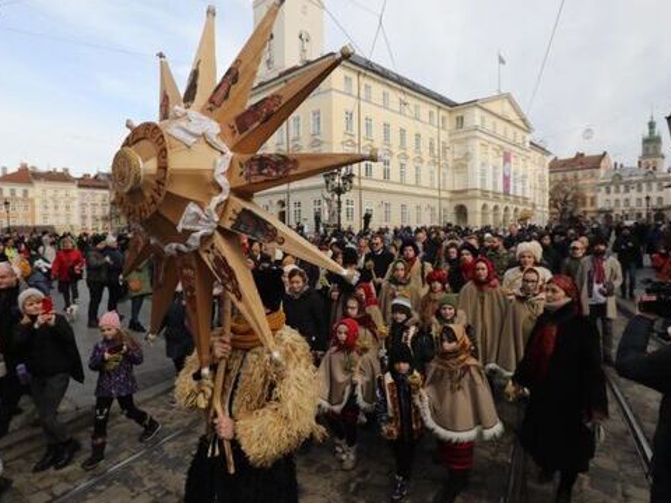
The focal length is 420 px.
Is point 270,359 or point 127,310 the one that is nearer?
point 270,359

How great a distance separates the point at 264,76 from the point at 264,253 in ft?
133

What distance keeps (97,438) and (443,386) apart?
345 cm

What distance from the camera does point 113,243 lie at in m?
9.02

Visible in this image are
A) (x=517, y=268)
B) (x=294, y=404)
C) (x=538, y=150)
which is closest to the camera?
(x=294, y=404)

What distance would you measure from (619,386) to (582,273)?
190 cm

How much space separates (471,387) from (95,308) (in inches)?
333

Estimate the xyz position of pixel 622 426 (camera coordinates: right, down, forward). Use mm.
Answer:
(3217, 1960, 4664)

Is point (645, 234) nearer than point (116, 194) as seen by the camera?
No

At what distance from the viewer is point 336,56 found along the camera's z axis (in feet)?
6.37

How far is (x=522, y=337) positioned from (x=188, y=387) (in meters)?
4.51

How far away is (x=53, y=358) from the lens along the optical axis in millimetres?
4317

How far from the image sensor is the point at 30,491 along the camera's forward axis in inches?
151

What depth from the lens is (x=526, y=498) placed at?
360cm

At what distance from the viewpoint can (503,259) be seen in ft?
32.8

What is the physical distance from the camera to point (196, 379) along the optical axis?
2.57 metres

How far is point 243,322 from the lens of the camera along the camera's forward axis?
2.48 metres

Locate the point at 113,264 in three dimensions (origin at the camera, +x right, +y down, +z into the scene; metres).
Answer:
(-4.57, 0.27, 8.81)

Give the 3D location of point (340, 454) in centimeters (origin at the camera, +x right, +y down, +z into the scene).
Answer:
(5, 201, 418)

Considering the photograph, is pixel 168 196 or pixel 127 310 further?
pixel 127 310

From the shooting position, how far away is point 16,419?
5.11 metres

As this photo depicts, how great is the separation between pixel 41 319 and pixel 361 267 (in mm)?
4600

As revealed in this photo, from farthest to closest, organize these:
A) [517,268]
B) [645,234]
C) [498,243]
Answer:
[645,234] > [498,243] > [517,268]
